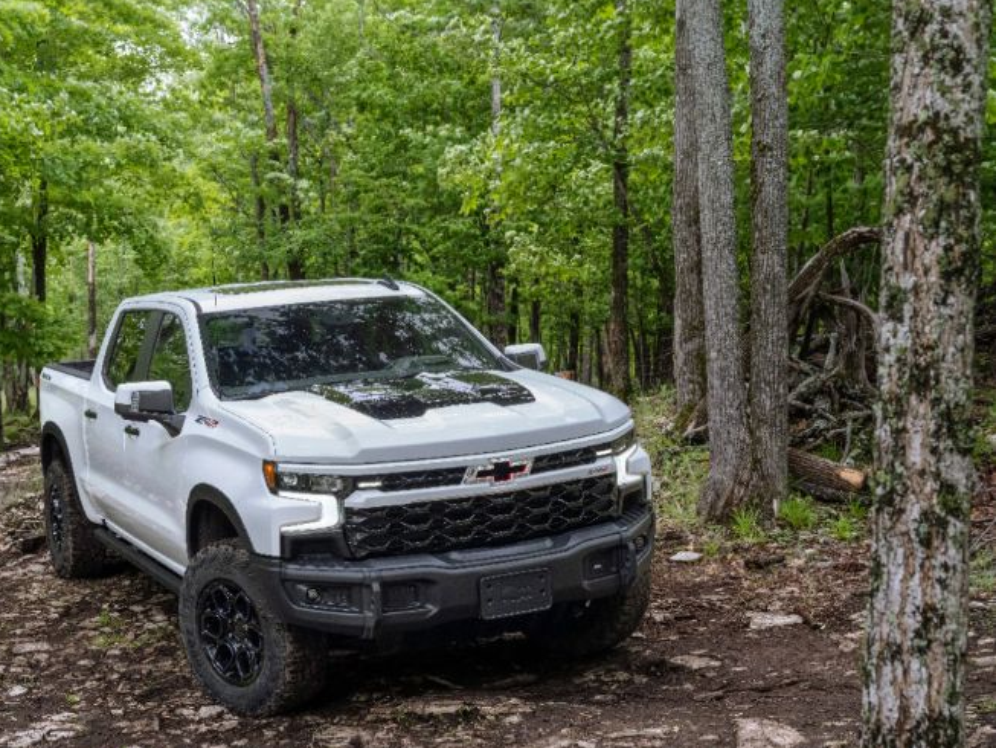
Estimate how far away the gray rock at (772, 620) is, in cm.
624.6
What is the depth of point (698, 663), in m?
5.648
